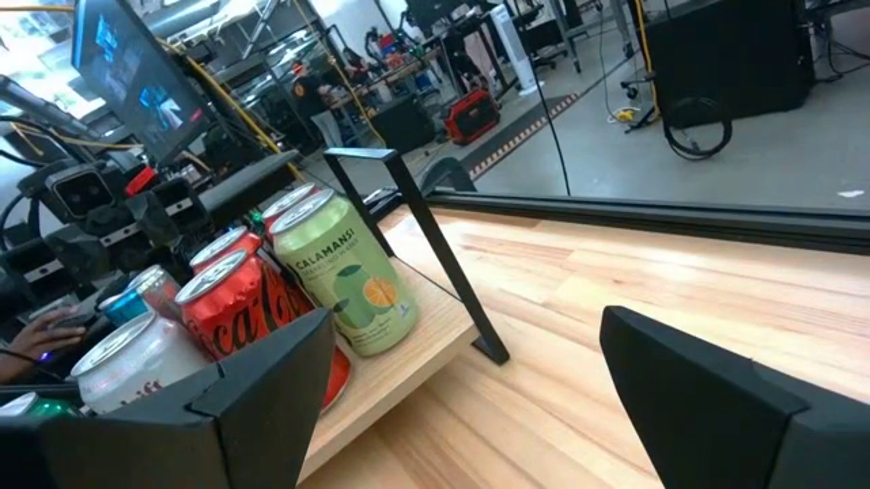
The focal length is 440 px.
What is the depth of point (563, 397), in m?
0.276
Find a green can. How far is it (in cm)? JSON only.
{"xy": [328, 246], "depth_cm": 29.8}
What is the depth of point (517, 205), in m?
0.519
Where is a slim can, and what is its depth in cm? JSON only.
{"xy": [146, 355], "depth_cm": 26.1}
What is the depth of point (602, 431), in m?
0.244
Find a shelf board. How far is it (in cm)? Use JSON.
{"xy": [388, 374], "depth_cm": 31.4}
